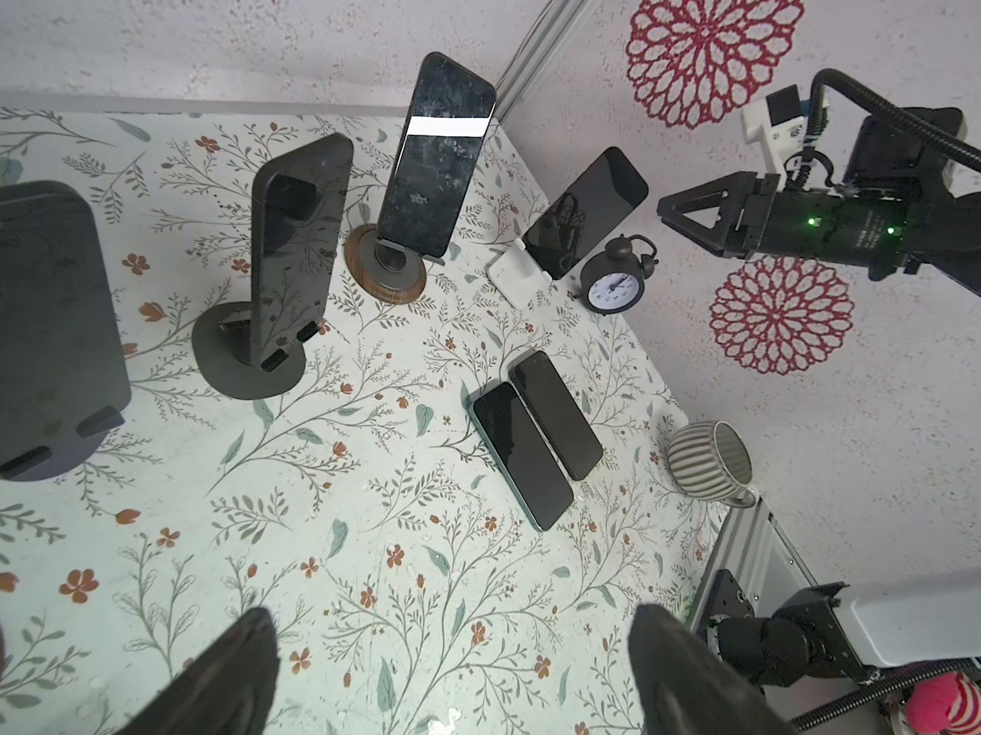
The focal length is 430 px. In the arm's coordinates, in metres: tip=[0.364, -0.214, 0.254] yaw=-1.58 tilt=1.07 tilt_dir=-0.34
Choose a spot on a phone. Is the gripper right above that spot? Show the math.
Phone: at (534, 476)
Going straight down, the gripper lands at: (257, 642)
Gap right in the image ≈ 0.246 m
Gap up in the image ≈ 0.142 m
Image right, in the arm's axes = (cos(yaw), sin(yaw)) = (cos(-1.58), sin(-1.58)) = (-0.009, -1.000)
Image up, in the arm's axes = (-sin(yaw), cos(yaw)) = (1.000, -0.009)
Move = gap right * image right + gap up * image up = 0.246 * (-0.009, -1.000) + 0.142 * (1.000, -0.009) = (0.140, -0.247) m
New position = tip + move = (0.364, -0.214) + (0.140, -0.247) = (0.504, -0.461) m
Length of the move = sqrt(0.140^2 + (-0.247)^2) = 0.284 m
Lined up (within 0.02 m)? 0.284 >= 0.02, so no
